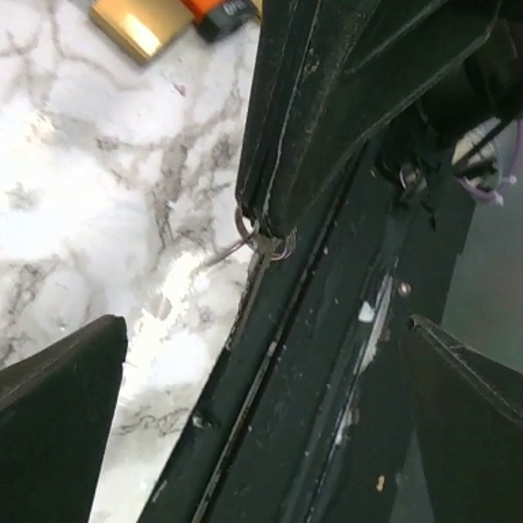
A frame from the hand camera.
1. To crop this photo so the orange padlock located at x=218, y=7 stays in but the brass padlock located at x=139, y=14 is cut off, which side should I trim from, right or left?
left
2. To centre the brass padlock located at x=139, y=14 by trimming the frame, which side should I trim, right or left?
right
